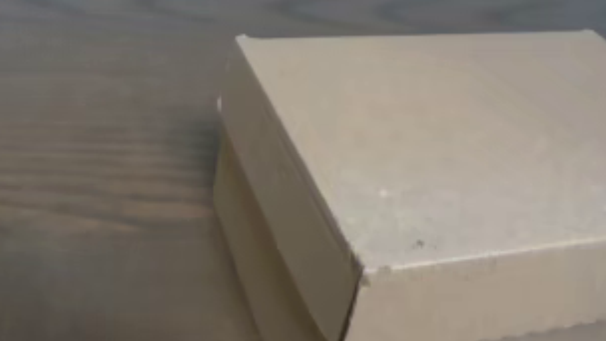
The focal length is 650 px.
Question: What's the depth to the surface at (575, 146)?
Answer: approximately 26.6 cm

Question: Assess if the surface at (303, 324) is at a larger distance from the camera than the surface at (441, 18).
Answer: no

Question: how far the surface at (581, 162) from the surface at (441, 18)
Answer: approximately 34.5 cm

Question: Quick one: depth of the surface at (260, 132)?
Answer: approximately 26.2 cm

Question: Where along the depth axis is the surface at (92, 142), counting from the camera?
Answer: approximately 36.1 cm

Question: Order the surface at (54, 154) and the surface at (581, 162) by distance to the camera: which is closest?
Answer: the surface at (581, 162)

